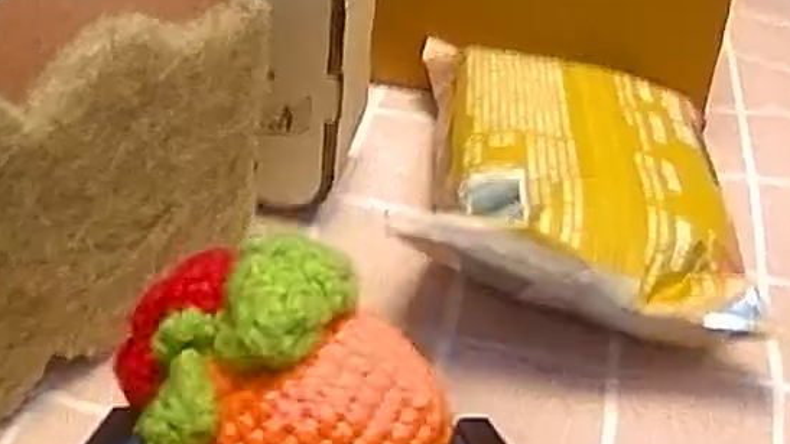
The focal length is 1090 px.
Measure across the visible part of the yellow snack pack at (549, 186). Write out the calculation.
Physical size ≈ 7.6 cm
Opposite edges: (434, 160), (736, 229)
Size in the image = sqrt((736 - 434)^2 + (229 - 160)^2) = 310 px
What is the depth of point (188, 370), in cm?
12.8
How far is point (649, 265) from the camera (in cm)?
22.3
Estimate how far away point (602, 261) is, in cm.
22.0
